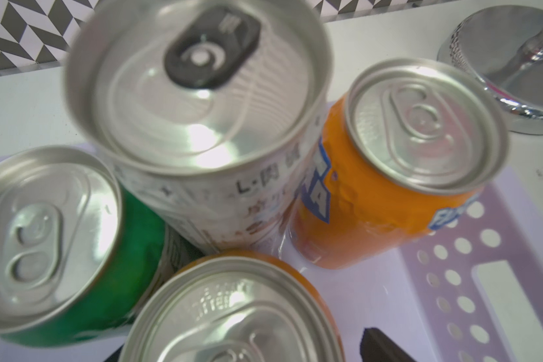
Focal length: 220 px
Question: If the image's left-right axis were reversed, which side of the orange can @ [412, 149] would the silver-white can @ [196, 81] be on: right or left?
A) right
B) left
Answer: A)

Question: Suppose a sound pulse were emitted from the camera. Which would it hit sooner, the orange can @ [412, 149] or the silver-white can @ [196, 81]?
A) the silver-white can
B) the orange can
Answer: A)

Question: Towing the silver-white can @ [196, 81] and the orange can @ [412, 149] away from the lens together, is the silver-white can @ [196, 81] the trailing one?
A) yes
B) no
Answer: A)

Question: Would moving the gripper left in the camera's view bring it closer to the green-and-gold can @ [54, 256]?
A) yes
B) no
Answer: A)

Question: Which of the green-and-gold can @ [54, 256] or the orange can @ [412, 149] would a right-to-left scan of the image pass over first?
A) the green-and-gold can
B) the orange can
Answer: B)

